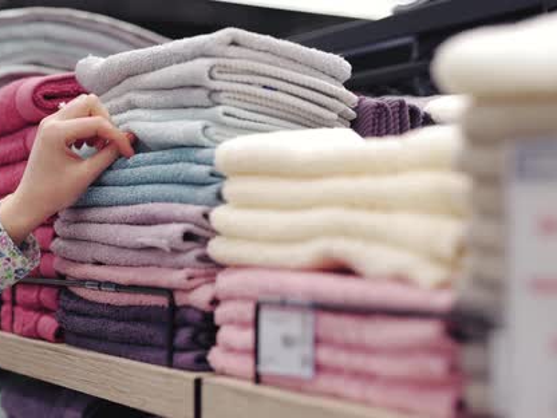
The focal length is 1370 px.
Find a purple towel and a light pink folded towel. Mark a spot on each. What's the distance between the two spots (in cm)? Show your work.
Purple towel: at (129, 255), depth ≈ 173.2 cm
Light pink folded towel: at (328, 290), depth ≈ 139.4 cm
Offset in the image plane ≈ 21.8 cm
Depth offset = 173.2 - 139.4 = 33.8 cm
Straight-line distance = √(offset in the image plane² + depth offset²) = √(21.8² + 33.8²) = 40.2 cm
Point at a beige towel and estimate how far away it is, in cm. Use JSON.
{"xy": [344, 227], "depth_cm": 141.2}
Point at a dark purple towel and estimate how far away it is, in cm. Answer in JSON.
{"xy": [137, 331], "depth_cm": 171.1}
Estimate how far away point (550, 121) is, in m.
1.18
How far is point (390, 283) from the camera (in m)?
1.35
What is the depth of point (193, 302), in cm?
163.2
